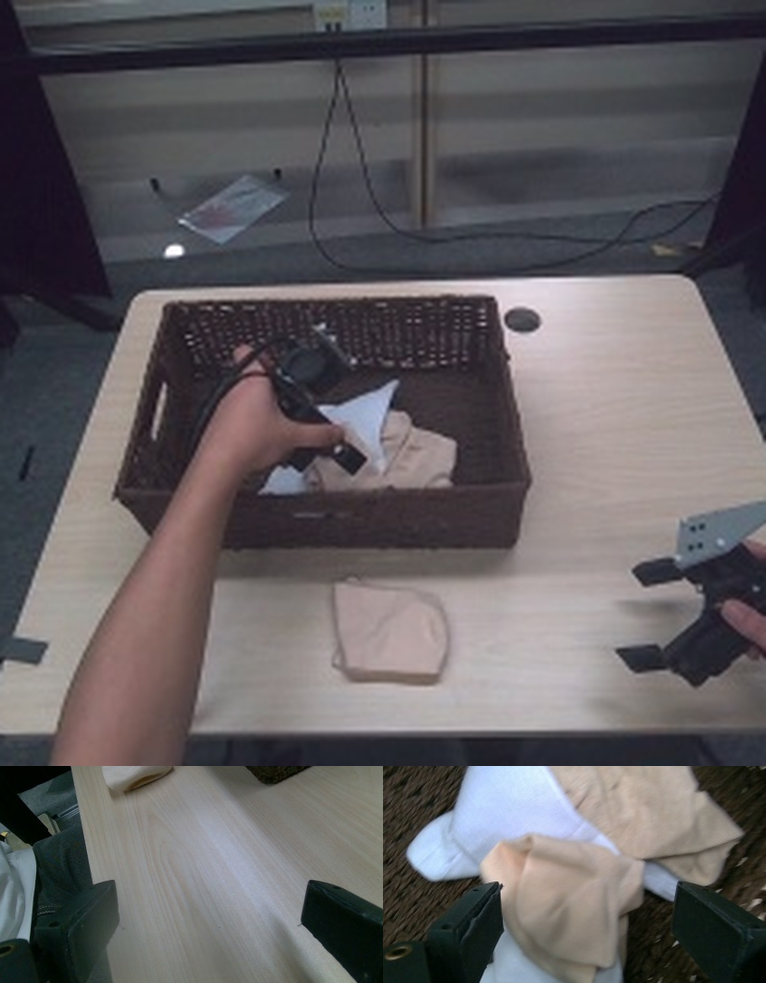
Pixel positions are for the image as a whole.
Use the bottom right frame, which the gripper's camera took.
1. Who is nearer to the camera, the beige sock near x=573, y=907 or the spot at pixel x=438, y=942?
the spot at pixel x=438, y=942
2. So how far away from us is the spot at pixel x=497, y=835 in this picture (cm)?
13.7 cm
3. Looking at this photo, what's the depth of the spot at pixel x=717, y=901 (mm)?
80 mm
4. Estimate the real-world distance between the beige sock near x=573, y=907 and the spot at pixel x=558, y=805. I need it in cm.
6.0 cm
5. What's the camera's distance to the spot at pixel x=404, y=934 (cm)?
14.5 cm
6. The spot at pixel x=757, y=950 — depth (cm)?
6.5 cm
